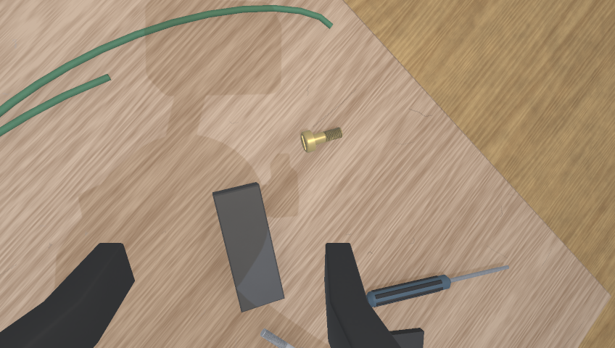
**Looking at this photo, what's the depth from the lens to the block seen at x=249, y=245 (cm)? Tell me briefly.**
The depth of the block seen at x=249, y=245 is 22.4 cm.

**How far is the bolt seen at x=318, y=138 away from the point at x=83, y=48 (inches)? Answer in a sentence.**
Between the bolt seen at x=318, y=138 and the point at x=83, y=48, the distance is 6.0 in.

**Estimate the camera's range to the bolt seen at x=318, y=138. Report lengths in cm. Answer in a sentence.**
The distance from the camera to the bolt seen at x=318, y=138 is 23.7 cm.

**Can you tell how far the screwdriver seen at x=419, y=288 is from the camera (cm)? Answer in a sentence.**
The camera sees the screwdriver seen at x=419, y=288 at a depth of 26.9 cm.

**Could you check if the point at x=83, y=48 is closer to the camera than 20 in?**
Yes.

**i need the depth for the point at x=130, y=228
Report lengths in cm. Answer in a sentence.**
The distance between the lens and the point at x=130, y=228 is 21.9 cm.

